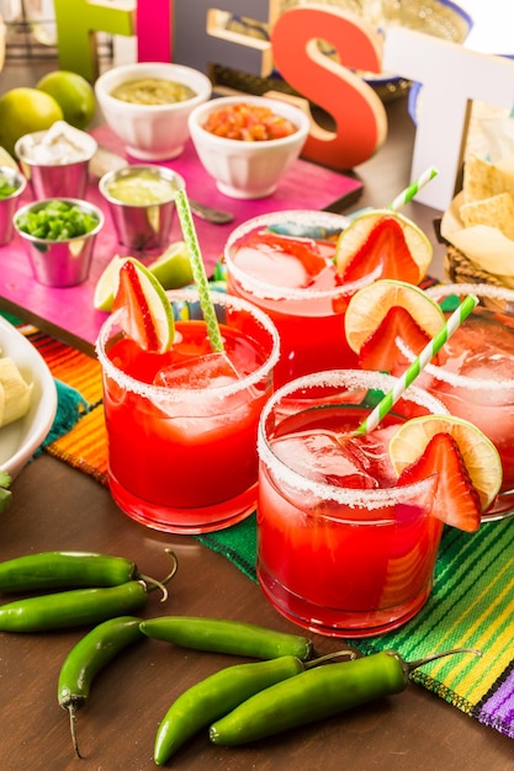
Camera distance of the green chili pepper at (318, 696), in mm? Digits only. 641
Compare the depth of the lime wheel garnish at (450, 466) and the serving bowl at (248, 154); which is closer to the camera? lime wheel garnish
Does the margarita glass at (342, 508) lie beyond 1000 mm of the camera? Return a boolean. false
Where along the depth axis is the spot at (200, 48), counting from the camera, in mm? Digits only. 1172
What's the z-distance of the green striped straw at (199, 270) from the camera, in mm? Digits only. 728
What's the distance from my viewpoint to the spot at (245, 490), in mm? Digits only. 747
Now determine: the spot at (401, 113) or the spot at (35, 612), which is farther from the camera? spot at (401, 113)
